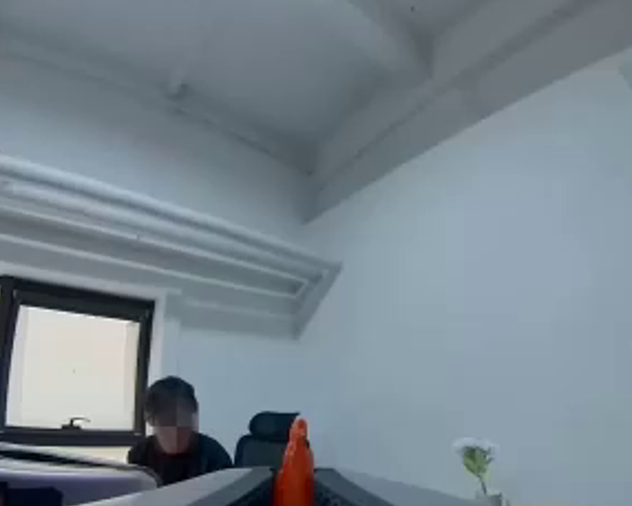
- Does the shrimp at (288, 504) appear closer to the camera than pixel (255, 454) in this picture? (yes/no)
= Yes.
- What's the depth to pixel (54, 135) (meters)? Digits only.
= 1.77
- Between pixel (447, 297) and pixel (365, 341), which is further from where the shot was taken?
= pixel (365, 341)
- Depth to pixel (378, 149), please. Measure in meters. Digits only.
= 2.55
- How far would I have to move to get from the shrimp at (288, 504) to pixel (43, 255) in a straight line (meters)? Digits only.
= 2.19
